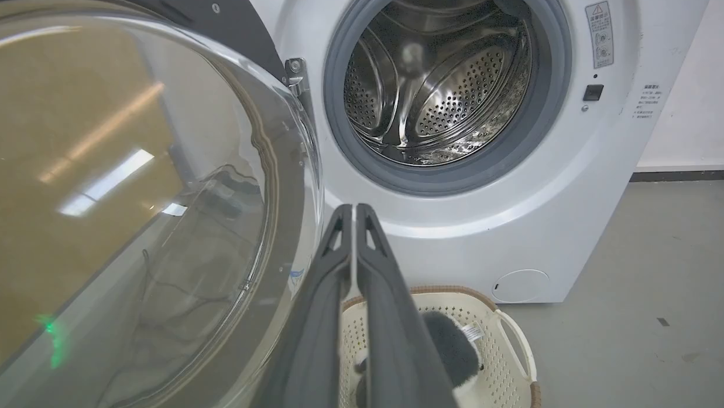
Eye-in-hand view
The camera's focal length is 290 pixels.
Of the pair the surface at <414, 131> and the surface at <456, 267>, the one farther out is the surface at <414, 131>.
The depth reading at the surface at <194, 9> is 0.217 meters.
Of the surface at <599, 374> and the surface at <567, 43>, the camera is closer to the surface at <567, 43>.
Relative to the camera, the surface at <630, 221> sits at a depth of 0.868 meters.
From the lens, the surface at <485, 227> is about 0.520 meters away.
